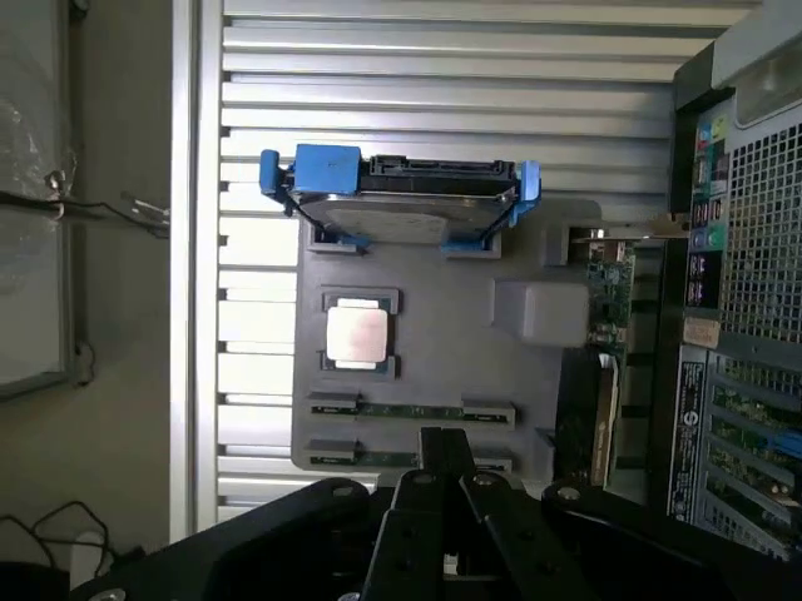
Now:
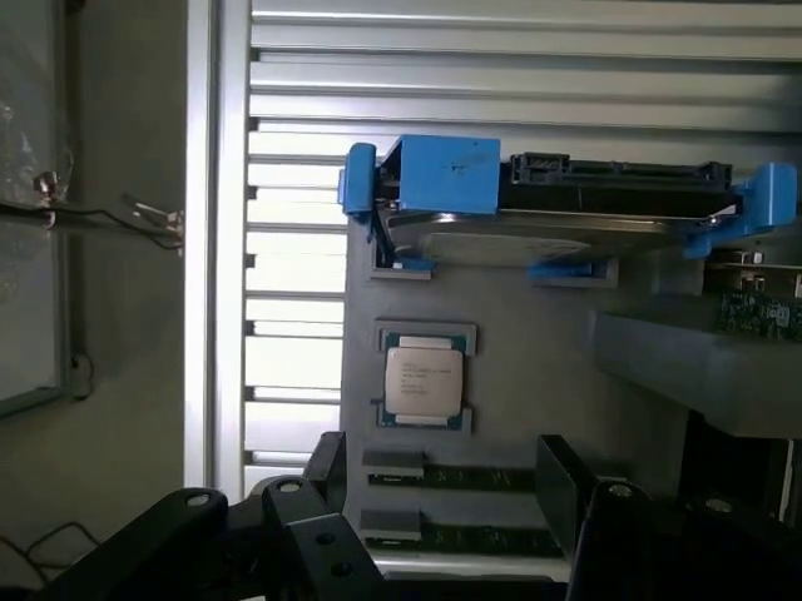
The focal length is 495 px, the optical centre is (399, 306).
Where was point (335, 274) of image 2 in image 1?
[291, 252]
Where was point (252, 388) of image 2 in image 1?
[224, 343]
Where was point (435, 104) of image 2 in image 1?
[369, 115]
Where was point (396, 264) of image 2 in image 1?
[336, 242]
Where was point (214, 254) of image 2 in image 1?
[194, 236]
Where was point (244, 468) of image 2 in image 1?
[218, 407]
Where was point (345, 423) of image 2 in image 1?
[296, 369]
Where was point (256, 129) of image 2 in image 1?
[227, 136]
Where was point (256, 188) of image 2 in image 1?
[227, 182]
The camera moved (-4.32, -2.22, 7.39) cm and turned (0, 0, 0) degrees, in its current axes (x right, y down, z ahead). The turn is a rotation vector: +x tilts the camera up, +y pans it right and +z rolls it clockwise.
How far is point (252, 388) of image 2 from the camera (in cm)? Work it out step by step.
Same point in image 1: (224, 343)
Lens distortion: small
Corrected for the turn = (224, 343) rotated by (0, 0, 0) degrees = (224, 343)
Shift in y = 343 − 388 = -45 px
Pixels from centre = 343 − 306 = 37 px
Depth = (focal length × move down − pixels from centre × move ahead) / shift = (495 × (-2.22) − 37 × 7.39) / (-45) = (-1098.9 − 273.43) / (-45) = -1372.33 / (-45) = 30.5 cm
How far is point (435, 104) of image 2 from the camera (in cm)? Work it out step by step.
Same point in image 1: (369, 115)
Lens distortion: small
Corrected for the turn = (369, 115) rotated by (0, 0, 0) degrees = (369, 115)
Shift in x = 369 − 435 = -66 px
Pixels from centre = 369 − 399 = -30 px
Depth = (focal length × move right − pixels from centre × move ahead) / shift = (495 × (-4.32) − (-30) × 7.39) / (-66) = (-2138.4 − (-221.7)) / (-66) = -1916.7 / (-66) = 29.0 cm
